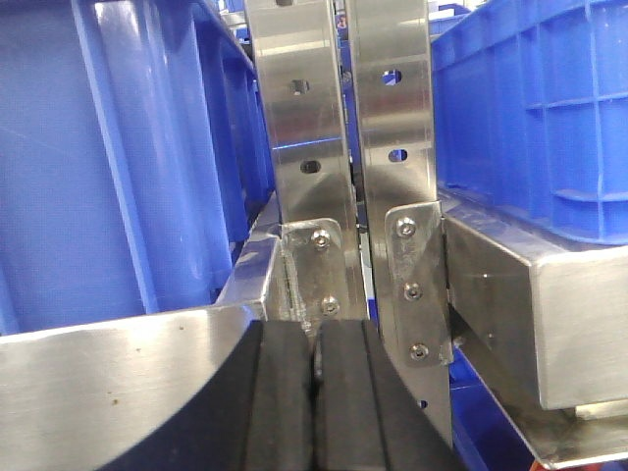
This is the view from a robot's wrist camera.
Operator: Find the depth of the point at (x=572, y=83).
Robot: 10.7 in
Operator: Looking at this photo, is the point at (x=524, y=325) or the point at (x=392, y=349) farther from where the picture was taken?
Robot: The point at (x=392, y=349)
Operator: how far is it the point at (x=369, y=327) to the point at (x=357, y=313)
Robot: 9.4 in
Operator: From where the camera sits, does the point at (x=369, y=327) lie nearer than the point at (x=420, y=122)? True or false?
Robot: True
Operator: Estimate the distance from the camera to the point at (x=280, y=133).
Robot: 11.7 in
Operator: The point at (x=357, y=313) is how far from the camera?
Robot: 13.3 in
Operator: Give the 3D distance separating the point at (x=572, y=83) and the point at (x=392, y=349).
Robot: 8.4 in
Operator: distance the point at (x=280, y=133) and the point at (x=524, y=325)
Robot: 6.7 in
